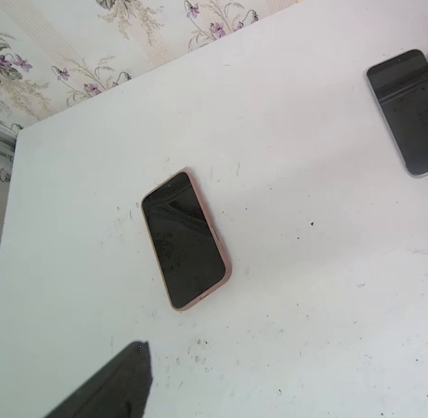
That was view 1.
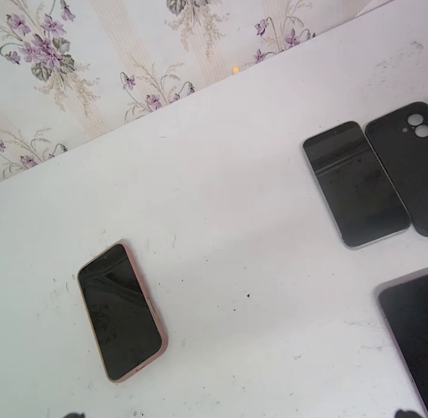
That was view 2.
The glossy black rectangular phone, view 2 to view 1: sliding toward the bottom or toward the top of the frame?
Toward the top

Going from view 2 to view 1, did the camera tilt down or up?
Down

